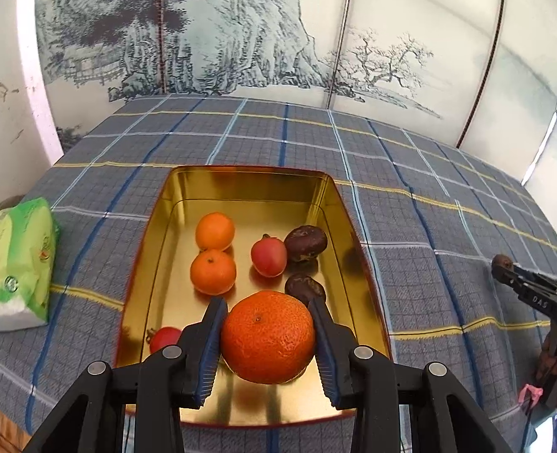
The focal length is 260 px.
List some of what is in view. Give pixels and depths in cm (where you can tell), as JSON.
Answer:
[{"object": "green tissue pack", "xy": [15, 267]}, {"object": "large orange tangerine", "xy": [268, 337], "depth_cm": 8.5}, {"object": "red fruit", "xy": [268, 255], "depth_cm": 21.7}, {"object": "gold tin", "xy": [249, 179], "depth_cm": 28.0}]

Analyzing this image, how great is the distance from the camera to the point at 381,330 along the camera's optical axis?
159 millimetres

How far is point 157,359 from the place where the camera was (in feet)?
0.212

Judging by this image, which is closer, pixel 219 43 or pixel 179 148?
pixel 179 148

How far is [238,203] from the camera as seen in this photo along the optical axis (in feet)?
0.971

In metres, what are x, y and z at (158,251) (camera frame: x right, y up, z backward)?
(-0.112, -0.023, -0.221)

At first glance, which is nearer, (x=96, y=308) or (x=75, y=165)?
(x=96, y=308)

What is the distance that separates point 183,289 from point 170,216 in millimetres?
87

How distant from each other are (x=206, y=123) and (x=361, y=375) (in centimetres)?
48.6

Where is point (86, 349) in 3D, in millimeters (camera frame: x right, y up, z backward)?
(-158, -100, -150)

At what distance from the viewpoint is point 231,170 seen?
0.269 m

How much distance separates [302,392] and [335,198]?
0.610 feet

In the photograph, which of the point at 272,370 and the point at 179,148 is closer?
the point at 272,370

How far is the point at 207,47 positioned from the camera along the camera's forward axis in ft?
1.836

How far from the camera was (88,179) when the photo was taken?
303 mm

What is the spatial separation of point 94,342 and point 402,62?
88.2 cm

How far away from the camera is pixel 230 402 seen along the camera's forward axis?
151mm

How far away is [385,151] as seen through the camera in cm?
46.8
